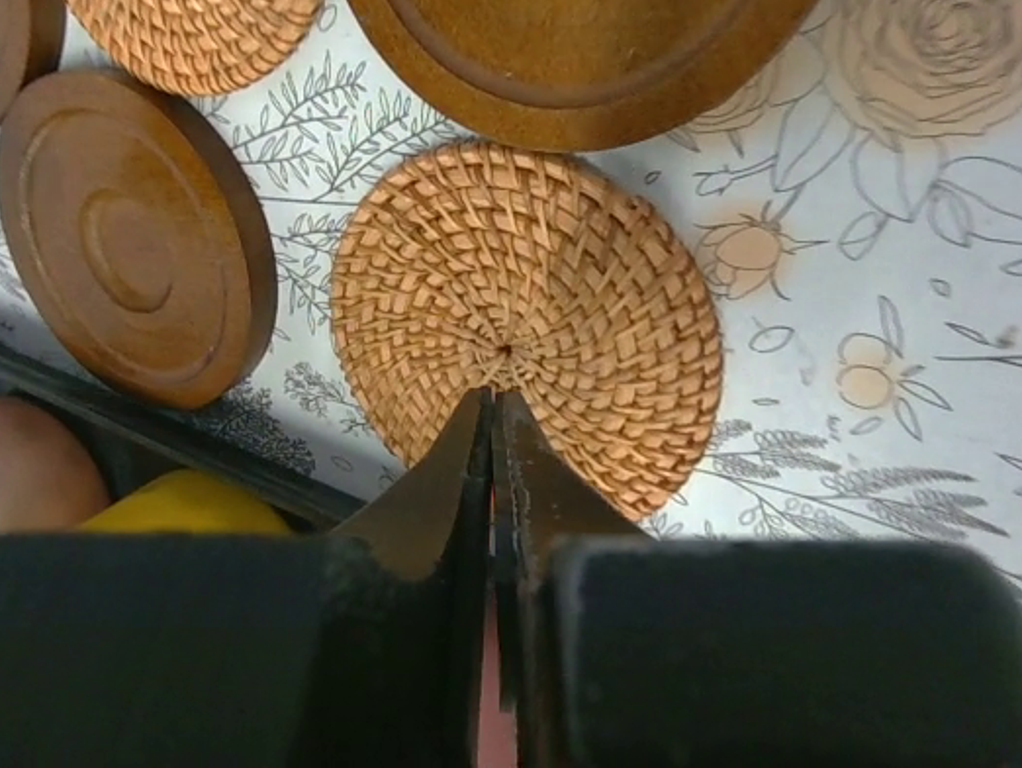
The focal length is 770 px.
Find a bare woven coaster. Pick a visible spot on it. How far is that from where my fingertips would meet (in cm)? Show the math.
Where the fingertips would meet: at (494, 402), depth ≈ 14.9 cm
Bare woven coaster: at (498, 267), depth ≈ 18.5 cm
Forward = object depth - fingertip depth = 18.5 - 14.9 = 3.6 cm
Right of the fingertips ≈ 0.1 cm
Down from the fingertips ≈ -2.8 cm
Distance = √(forward² + right² + down²) = √(3.6² + 0.1² + (-2.8)²) = 4.6 cm
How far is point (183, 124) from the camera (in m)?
0.209
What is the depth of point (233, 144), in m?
0.214
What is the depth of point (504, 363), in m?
0.195
